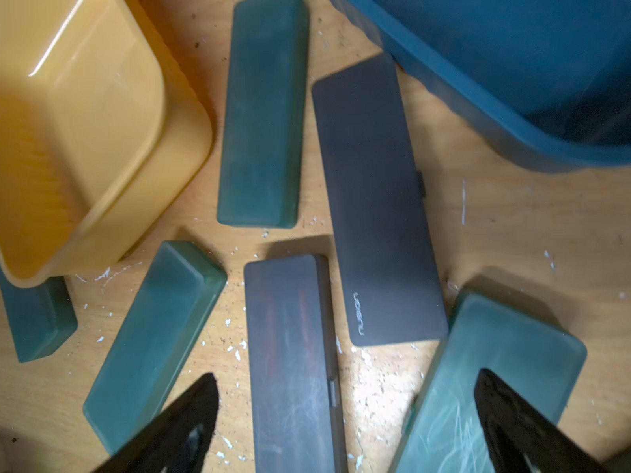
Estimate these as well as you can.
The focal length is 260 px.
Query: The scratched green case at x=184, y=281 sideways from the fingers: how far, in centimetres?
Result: 15.0 left
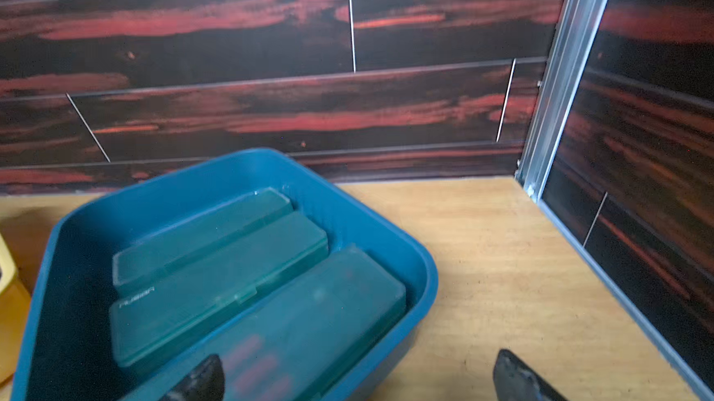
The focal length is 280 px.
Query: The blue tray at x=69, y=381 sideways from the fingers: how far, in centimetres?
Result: 18.6 left
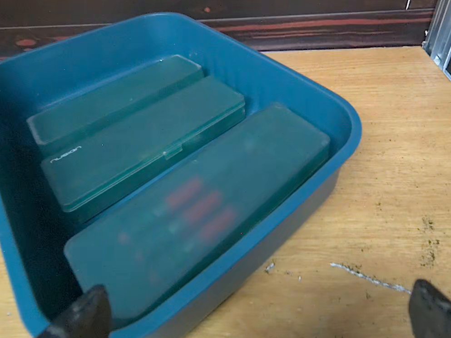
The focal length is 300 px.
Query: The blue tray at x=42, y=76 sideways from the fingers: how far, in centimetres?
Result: 25.9 left
